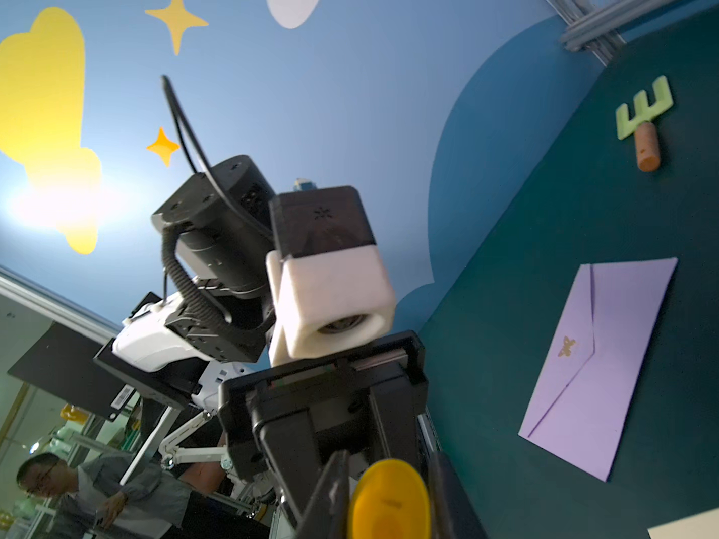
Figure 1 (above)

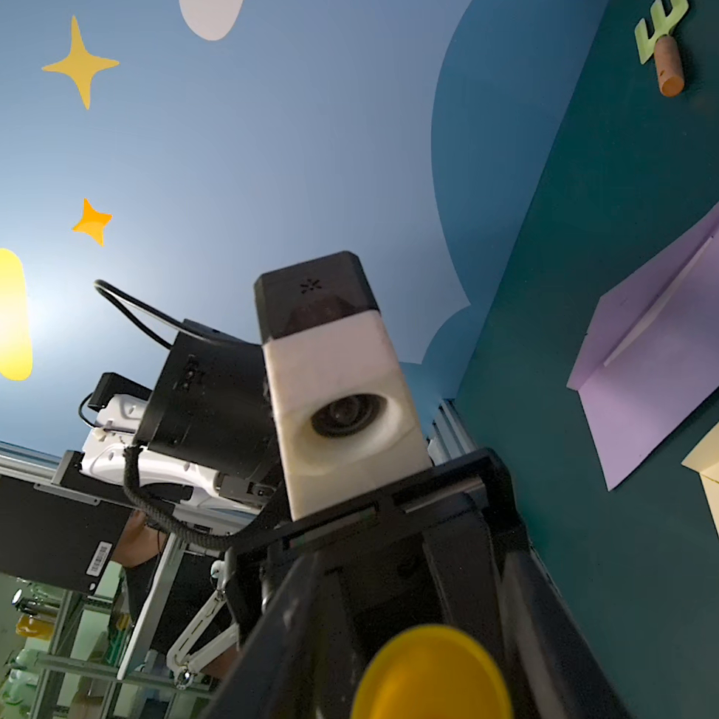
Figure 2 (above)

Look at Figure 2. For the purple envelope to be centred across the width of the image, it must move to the left.
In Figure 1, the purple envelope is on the right.
